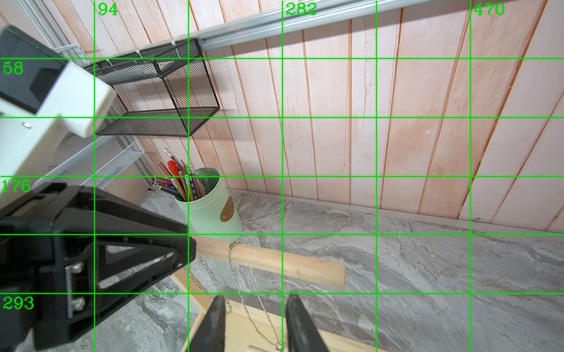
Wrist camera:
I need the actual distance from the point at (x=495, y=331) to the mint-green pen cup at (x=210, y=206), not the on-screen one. approximately 0.471 m
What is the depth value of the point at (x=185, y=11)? approximately 0.421 m
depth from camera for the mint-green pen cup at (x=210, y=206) approximately 0.436 m
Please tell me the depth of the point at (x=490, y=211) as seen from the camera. approximately 0.447 m
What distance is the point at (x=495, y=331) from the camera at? approximately 0.344 m
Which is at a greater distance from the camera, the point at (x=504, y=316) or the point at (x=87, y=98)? the point at (x=504, y=316)
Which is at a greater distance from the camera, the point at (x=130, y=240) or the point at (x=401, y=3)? the point at (x=401, y=3)
